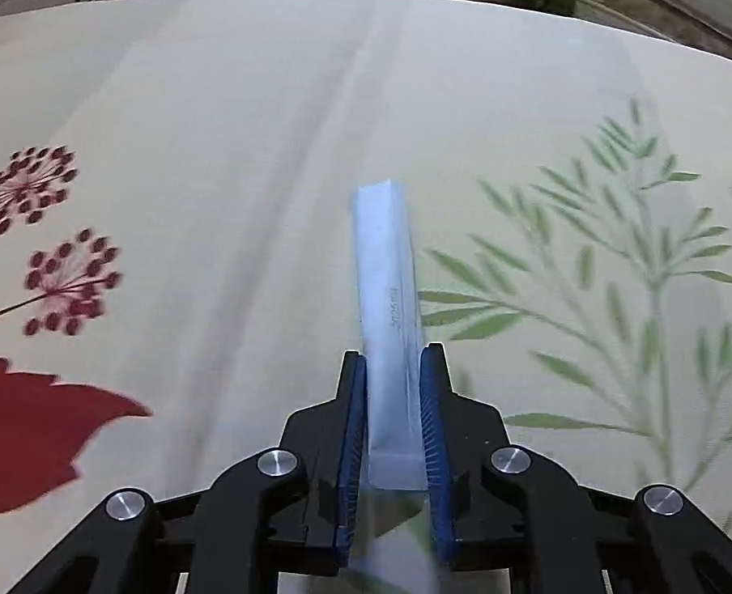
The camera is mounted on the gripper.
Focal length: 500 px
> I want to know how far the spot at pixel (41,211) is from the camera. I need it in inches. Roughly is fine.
6
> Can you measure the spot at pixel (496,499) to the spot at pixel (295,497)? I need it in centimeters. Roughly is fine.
3
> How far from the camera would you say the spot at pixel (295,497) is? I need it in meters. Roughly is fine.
0.08
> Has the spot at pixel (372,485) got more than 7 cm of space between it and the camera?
yep
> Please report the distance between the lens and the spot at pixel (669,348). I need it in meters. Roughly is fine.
0.14
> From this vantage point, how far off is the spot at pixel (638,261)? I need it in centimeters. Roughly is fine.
16
